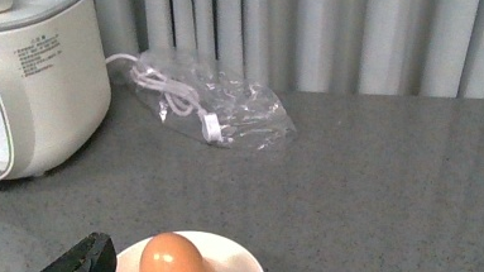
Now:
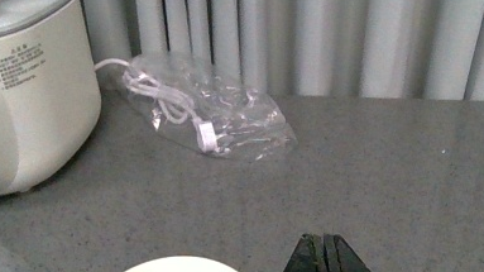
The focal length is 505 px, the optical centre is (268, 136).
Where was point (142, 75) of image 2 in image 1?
[149, 69]
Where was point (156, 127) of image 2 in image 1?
[162, 118]
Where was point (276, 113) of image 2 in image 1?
[277, 106]
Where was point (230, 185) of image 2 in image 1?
[233, 172]
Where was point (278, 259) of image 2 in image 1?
[278, 239]
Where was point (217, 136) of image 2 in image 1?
[221, 126]
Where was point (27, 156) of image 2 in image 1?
[42, 141]
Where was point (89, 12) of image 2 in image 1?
[99, 9]
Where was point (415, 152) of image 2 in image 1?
[409, 144]
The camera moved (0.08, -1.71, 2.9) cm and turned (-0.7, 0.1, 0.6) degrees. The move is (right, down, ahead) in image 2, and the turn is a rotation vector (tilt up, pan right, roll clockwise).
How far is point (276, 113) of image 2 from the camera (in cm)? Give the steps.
Same point in image 1: (277, 106)
Lens distortion: small
With the camera's turn undone = (277, 106) rotated by (0.7, -0.1, -0.6) degrees = (276, 100)
Shift in y = 100 − 113 = -13 px
Pixels from centre = 100 − 136 = -36 px
Depth = (focal length × move down − pixels from centre × move ahead) / shift = (505 × (-1.71) − (-36) × 2.9) / (-13) = (-863.55 − (-104.4)) / (-13) = -759.15 / (-13) = 58.4 cm
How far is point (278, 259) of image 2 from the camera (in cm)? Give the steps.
Same point in image 1: (278, 239)
Lens distortion: small
With the camera's turn undone = (278, 239) rotated by (0.7, -0.1, -0.6) degrees = (278, 232)
Shift in y = 232 − 259 = -27 px
Pixels from centre = 232 − 136 = 96 px
Depth = (focal length × move down − pixels from centre × move ahead) / shift = (505 × (-1.71) − 96 × 2.9) / (-27) = (-863.55 − 278.4) / (-27) = -1141.95 / (-27) = 42.3 cm
